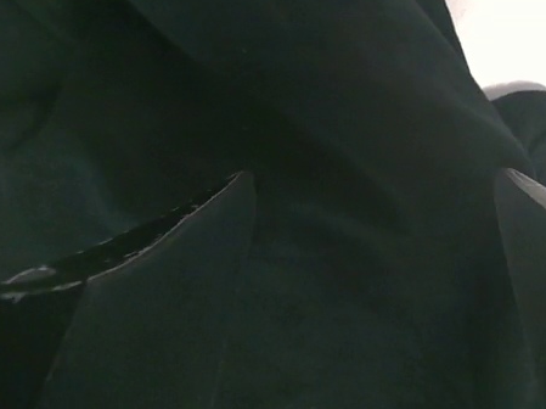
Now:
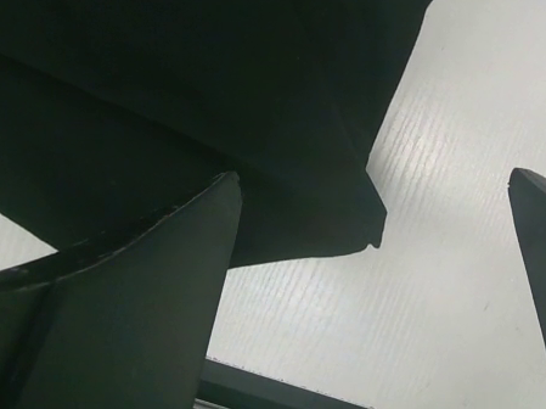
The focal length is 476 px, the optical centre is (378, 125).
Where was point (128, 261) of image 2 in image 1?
on the gripper
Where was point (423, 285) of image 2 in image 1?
out of view
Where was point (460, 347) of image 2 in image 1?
out of view
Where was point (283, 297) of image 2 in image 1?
out of view
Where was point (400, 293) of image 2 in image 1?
out of view
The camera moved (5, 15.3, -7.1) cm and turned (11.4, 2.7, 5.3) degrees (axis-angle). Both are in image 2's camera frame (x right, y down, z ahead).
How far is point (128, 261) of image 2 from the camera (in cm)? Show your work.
Same point in image 1: it moves with the camera, so can't triangulate
Estimated depth ≈ 8.4 cm
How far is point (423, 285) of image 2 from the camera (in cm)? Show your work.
Same point in image 1: out of view, so can't triangulate
Estimated depth ≈ 30.5 cm
